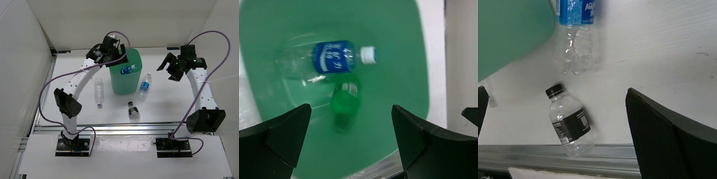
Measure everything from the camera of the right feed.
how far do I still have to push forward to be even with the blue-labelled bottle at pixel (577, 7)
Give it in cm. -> roughly 18.0 cm
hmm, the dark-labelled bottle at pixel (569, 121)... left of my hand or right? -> right
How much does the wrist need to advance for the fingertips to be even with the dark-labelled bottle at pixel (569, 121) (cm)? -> roughly 10.2 cm
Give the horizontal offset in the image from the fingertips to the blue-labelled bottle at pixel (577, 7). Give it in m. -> right by 0.021 m
